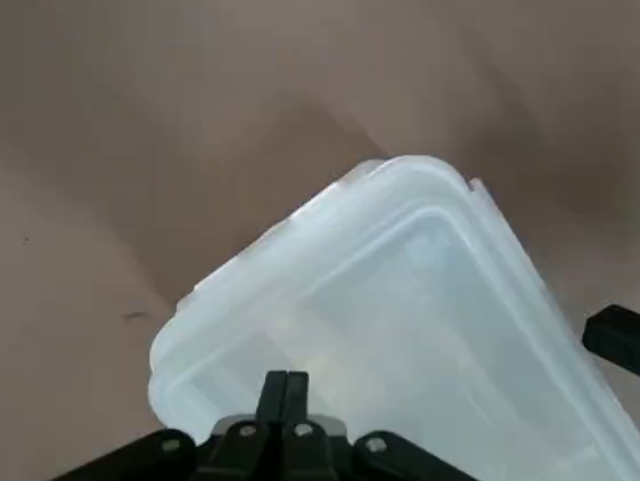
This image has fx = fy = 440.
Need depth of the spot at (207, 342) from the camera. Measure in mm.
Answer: It's roughly 163 mm from the lens.
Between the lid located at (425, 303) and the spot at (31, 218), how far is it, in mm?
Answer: Estimated: 262 mm.
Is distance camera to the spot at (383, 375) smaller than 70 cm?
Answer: yes
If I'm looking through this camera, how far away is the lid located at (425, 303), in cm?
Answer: Around 28.9 cm.
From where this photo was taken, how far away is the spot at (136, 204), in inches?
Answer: Its depth is about 11.0 in.
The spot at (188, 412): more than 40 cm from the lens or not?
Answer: no
